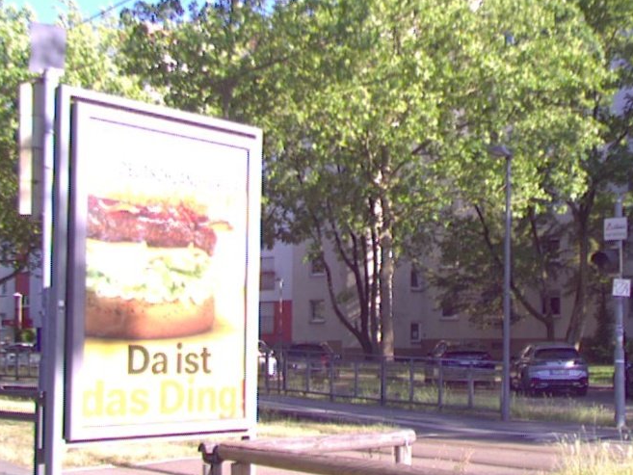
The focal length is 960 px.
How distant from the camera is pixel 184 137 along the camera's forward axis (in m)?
6.04

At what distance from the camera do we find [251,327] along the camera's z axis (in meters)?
6.27

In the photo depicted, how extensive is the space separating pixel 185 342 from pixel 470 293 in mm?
41843

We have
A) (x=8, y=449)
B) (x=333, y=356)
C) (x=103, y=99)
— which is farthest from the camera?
(x=333, y=356)

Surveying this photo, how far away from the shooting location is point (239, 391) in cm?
615

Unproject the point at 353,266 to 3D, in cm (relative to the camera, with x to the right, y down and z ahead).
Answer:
(175, 135, 4477)

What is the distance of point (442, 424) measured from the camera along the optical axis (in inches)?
621

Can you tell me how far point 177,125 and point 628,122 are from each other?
99.9 ft

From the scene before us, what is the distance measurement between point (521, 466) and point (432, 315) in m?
42.7

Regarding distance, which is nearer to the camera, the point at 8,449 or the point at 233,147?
the point at 233,147

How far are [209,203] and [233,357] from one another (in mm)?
966

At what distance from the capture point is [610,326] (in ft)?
145

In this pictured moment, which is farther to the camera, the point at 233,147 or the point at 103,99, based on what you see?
the point at 233,147

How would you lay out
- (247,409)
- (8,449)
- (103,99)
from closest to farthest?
(103,99) < (247,409) < (8,449)

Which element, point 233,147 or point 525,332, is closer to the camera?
point 233,147

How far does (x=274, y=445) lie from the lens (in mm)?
5060

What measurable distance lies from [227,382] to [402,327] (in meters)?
46.3

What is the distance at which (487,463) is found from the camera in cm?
1086

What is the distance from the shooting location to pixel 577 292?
141ft

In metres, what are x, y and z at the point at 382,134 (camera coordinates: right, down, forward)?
(1.85, -2.73, 26.87)

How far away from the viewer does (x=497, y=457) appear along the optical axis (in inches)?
451

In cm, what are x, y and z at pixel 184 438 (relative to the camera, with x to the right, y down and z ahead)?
(-80, 120, 587)

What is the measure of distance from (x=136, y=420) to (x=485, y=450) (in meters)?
7.77
